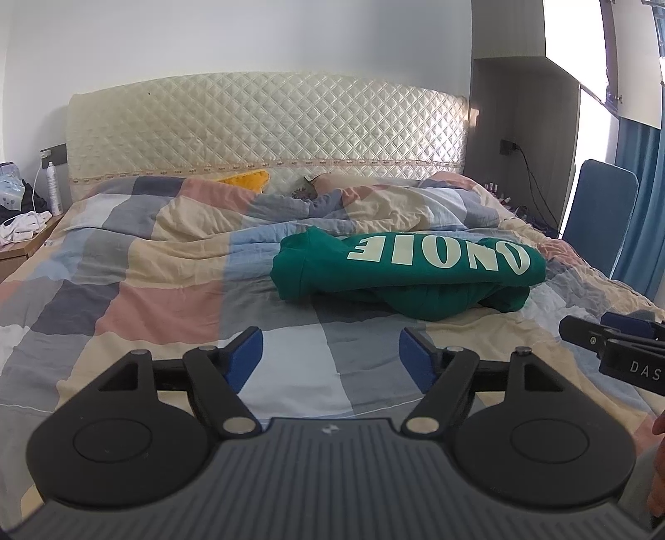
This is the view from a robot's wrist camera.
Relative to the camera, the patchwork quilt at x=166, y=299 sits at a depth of 543 millimeters.
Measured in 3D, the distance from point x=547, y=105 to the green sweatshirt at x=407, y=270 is 1470 millimeters.
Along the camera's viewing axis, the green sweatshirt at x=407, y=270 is 501 millimeters out.
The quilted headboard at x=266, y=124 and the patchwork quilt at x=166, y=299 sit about 795 millimeters from each other.
